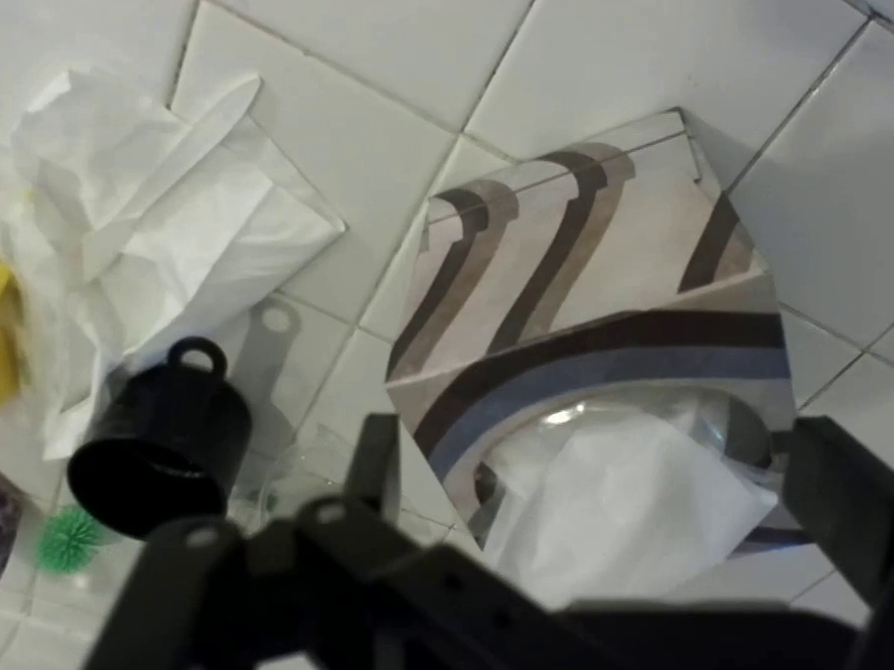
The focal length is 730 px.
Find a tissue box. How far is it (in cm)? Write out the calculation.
Location: (591, 291)
Endpoints: (390, 355), (773, 291)
Span in the image = √((773 − 390)² + (355 − 291)²) = 388 px
Actual span ≈ 11.0 cm
Distance = focal length × actual span ÷ span in the image = 730 × 11.0 ÷ 388 = 20.7 cm
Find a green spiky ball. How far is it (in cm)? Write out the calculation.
Location: (71, 534)
Endpoints: (44, 530), (95, 555)
Span in the image = √((95 − 44)² + (555 − 530)²) = 57 px
Actual span ≈ 3.3 cm
Distance = focal length × actual span ÷ span in the image = 730 × 3.3 ÷ 57 = 42.3 cm
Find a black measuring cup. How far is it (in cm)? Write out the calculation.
Location: (154, 465)
Endpoints: (112, 528), (227, 381)
Span in the image = √((227 − 112)² + (528 − 381)²) = 187 px
Actual span ≈ 9.6 cm
Distance = focal length × actual span ÷ span in the image = 730 × 9.6 ÷ 187 = 37.5 cm
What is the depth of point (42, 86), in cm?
30.2
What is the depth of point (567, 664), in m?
0.07
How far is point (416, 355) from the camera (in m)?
0.22
